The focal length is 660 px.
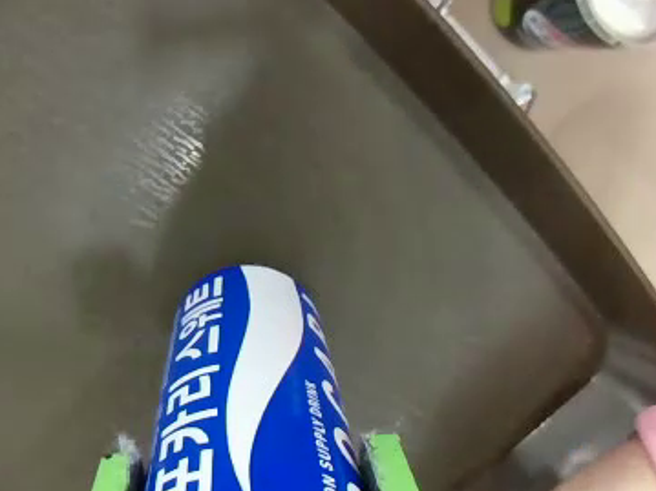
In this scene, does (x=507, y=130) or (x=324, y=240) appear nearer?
(x=507, y=130)

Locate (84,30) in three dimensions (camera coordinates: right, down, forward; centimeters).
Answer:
(-8.1, -7.4, 20.7)

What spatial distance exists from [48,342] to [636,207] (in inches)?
15.52

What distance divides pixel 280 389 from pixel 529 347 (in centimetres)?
15.9

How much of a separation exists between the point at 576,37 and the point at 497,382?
17.7 centimetres

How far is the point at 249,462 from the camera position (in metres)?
0.115

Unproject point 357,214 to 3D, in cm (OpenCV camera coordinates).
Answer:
(1.1, -1.1, 24.0)

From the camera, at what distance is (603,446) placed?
0.271 meters

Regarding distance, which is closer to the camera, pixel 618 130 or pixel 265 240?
pixel 265 240

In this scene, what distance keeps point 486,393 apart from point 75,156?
0.188 m

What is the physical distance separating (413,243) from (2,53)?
163 mm

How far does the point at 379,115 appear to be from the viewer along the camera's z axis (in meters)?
0.232

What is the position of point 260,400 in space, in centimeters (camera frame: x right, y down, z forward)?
(-1.4, 3.2, 13.4)

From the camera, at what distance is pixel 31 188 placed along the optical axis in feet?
0.717

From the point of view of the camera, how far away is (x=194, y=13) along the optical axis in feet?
0.696

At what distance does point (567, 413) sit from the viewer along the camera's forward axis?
0.915 feet

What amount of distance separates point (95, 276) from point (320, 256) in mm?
82

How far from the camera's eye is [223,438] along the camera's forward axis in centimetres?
12.1

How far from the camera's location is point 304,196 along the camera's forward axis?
23.5 centimetres

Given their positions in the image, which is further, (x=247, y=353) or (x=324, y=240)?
(x=324, y=240)

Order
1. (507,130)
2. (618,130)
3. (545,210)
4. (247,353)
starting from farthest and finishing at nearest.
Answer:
(618,130)
(545,210)
(507,130)
(247,353)

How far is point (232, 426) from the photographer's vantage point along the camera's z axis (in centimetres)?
12.5

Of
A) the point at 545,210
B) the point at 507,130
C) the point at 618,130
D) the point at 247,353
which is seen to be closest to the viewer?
the point at 247,353
